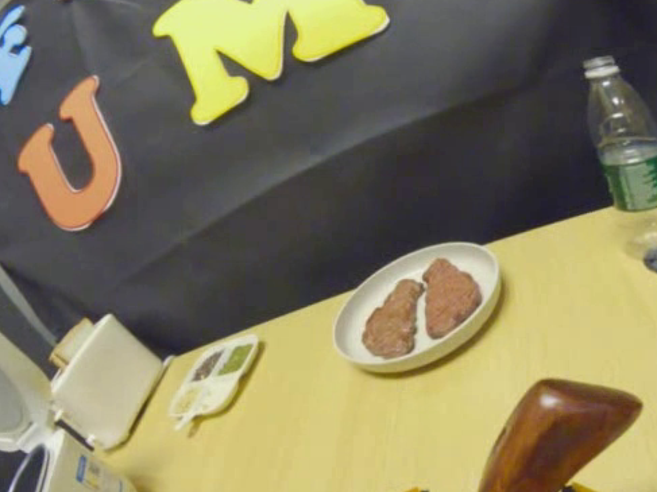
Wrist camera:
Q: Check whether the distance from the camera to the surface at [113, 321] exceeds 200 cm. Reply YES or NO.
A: NO
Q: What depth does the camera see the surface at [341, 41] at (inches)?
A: It's about 23.7 in away.
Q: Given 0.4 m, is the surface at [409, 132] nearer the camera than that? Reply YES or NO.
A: NO
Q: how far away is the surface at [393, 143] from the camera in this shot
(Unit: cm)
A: The camera is 62.7 cm from the surface at [393, 143].
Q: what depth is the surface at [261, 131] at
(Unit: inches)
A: About 27.2 in from the camera.
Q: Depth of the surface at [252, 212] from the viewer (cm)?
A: It's roughly 73.9 cm from the lens.
